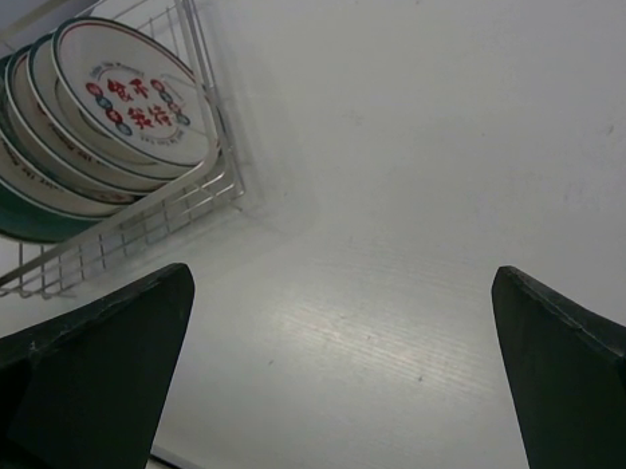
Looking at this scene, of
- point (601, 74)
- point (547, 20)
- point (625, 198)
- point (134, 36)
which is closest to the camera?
point (625, 198)

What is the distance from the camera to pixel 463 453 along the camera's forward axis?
1.356 feet

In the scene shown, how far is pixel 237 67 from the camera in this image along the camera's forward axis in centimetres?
68.5

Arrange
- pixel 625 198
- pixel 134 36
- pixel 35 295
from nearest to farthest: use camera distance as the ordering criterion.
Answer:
pixel 625 198 < pixel 134 36 < pixel 35 295

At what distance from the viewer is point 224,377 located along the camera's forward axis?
20.84 inches

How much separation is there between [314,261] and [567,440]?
1.448 feet

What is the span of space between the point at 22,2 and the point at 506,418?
0.905 m

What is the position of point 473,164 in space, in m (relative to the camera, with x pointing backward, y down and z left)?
(-0.497, -0.068, -0.156)

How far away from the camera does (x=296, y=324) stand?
1.691 feet

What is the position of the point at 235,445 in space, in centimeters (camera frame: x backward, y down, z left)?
(-49.9, 19.3, 7.0)

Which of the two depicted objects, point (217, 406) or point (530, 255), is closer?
point (530, 255)

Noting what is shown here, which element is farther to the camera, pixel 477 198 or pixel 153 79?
pixel 153 79

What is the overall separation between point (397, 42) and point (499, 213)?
0.249 meters

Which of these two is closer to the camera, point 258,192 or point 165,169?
point 165,169

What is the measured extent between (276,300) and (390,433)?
169 millimetres

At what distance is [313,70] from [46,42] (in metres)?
0.280

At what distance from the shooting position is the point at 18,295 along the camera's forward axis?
2.293 ft

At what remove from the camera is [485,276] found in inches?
17.88

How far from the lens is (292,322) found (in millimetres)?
519

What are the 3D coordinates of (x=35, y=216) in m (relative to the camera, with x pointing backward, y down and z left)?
(-0.535, -0.018, 0.269)

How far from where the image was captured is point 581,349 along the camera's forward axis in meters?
0.086

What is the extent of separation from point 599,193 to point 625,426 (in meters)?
0.423

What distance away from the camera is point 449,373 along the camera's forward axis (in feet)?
1.439
